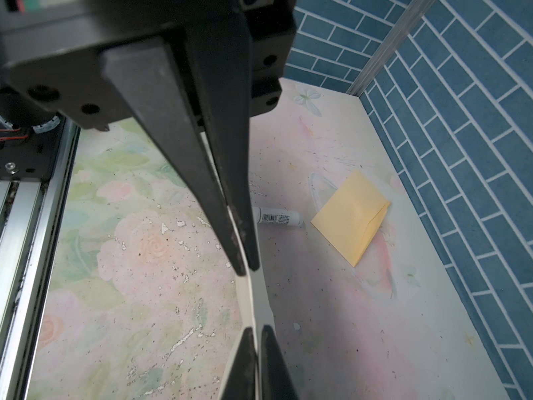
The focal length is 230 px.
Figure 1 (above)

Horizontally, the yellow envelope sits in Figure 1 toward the right.
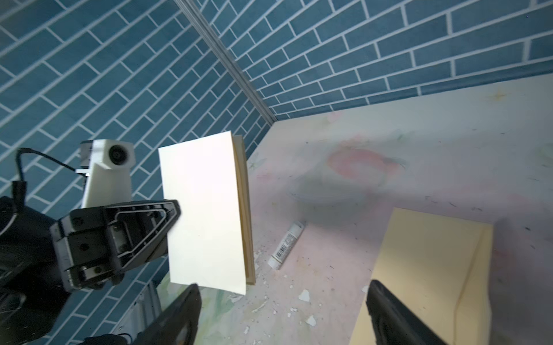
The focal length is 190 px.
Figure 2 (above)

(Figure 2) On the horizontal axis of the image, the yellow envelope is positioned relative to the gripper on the right.
